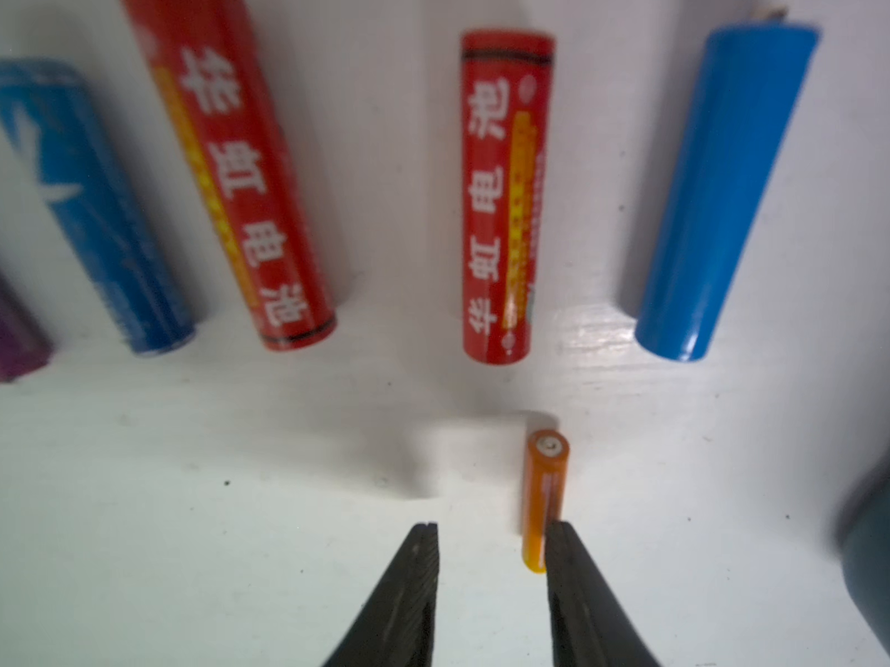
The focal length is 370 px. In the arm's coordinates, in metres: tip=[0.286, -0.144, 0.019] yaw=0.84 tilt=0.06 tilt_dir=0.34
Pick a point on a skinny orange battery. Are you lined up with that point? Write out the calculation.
Skinny orange battery: pixel (544, 491)
Going straight down, the gripper lands at: (495, 499)
Gap right in the picture ≈ 0.011 m
Gap up in the picture ≈ 0.013 m
Picture right, in the arm's axes = (cos(yaw), sin(yaw)) = (cos(0.84), sin(0.84)) = (0.667, 0.745)
Picture up, in the arm's axes = (-sin(yaw), cos(yaw)) = (-0.745, 0.667)
Move = gap right * picture right + gap up * picture up = 0.011 * (0.667, 0.745) + 0.013 * (-0.745, 0.667) = (-0.002, 0.017) m
New position = tip + move = (0.286, -0.144) + (-0.002, 0.017) = (0.284, -0.127) m
Length of the move = sqrt((-0.002)^2 + 0.017^2) = 0.017 m
Lined up (within 0.02 m)? 0.017 < 0.02, so yes
